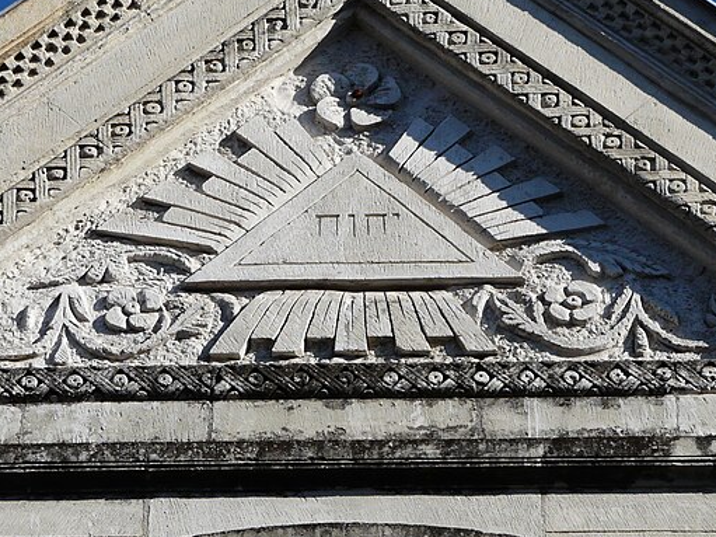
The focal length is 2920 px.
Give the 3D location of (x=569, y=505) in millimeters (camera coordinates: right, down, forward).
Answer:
(846, 947, 11684)

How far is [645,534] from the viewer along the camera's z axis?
457 inches

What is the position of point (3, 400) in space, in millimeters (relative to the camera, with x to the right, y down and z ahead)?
(-1476, 548, 12160)

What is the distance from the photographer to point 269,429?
11991mm

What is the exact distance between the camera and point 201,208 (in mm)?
12841

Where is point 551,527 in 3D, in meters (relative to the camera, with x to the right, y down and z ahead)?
(0.77, 1.03, 11.63)

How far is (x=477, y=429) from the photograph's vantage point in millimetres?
11936

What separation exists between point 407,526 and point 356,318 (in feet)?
4.03

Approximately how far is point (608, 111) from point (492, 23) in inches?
29.5

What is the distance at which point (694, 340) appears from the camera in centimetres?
1232

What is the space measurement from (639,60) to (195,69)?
79.3 inches

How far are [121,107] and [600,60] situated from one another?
2.18 metres

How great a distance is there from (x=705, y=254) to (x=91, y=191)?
8.91ft

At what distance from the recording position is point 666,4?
43.3 feet

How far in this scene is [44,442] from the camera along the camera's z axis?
11991mm

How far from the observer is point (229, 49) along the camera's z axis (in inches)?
525

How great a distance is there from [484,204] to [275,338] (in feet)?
3.89

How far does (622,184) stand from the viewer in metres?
12.9
